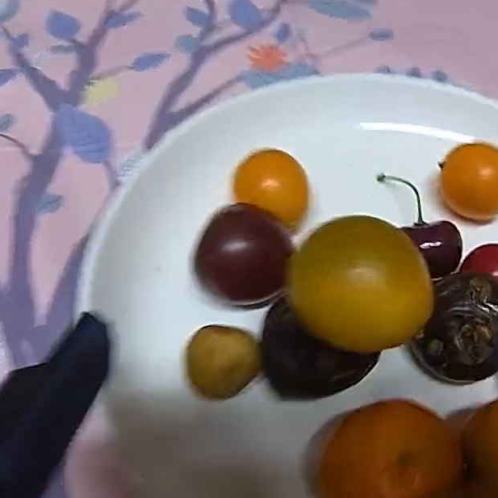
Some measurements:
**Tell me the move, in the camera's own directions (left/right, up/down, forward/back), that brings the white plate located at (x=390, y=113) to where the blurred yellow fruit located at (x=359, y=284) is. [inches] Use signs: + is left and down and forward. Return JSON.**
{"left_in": 1.4, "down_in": 2.5, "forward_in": -5.8}

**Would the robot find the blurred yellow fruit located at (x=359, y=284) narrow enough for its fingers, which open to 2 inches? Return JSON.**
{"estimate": true}

